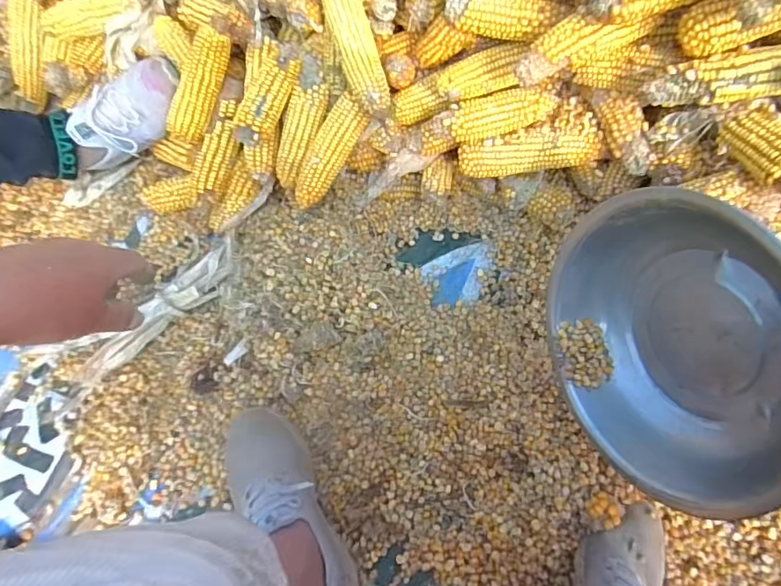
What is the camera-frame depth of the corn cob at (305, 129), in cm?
66.8
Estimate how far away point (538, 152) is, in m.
0.589
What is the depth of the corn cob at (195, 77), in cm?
67.2
